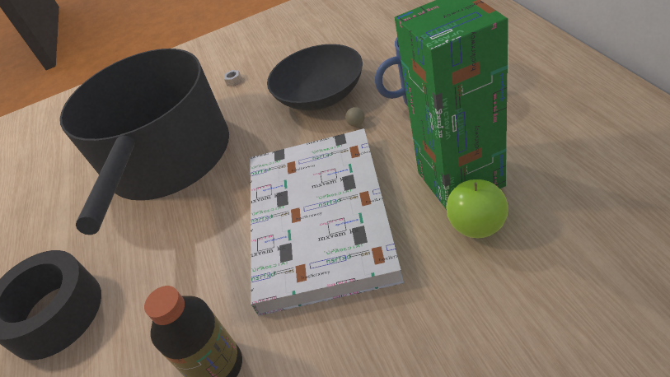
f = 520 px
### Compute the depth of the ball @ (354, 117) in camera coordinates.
Roughly 27.7 inches

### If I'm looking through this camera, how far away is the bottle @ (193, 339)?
Roughly 17.4 inches

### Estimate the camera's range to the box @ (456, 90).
Roughly 18.7 inches

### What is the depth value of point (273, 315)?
Roughly 21.4 inches

